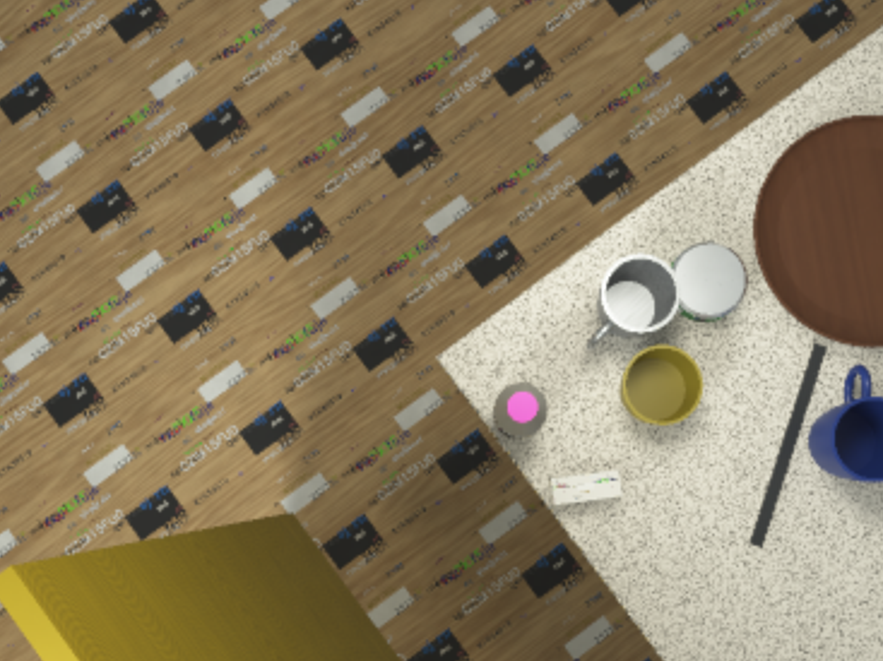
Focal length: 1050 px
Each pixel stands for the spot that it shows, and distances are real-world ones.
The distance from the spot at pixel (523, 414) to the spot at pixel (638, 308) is 22 cm.
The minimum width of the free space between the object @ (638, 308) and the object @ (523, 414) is 7 cm.
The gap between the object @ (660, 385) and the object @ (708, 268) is 5 cm.
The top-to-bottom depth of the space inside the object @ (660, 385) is 6 cm.
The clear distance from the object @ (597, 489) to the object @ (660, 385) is 6 cm.
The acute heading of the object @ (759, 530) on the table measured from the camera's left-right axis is 71°.
